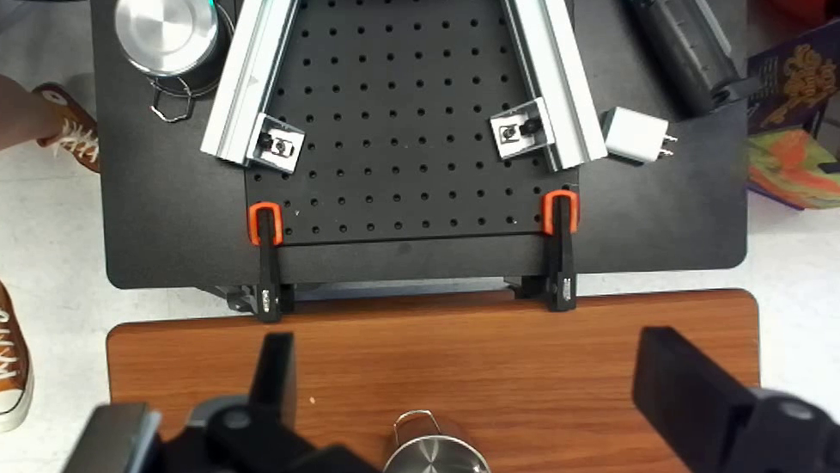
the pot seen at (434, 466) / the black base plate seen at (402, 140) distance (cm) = 29.9
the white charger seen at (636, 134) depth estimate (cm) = 56.4
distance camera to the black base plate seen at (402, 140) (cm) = 58.0
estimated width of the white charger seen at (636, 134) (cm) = 5.5
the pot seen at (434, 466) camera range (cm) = 57.3
